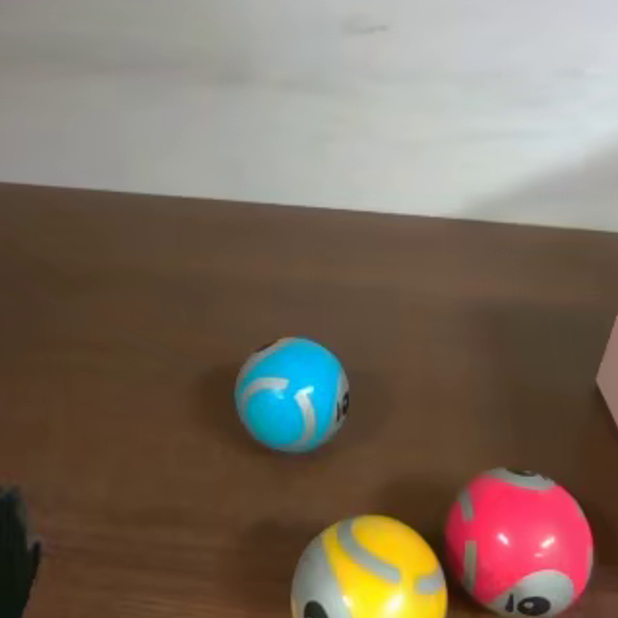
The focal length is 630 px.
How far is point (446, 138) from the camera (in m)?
0.597
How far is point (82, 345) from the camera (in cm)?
42.3
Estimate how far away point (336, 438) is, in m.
0.356
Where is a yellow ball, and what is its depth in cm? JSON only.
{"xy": [369, 595], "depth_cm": 21.8}
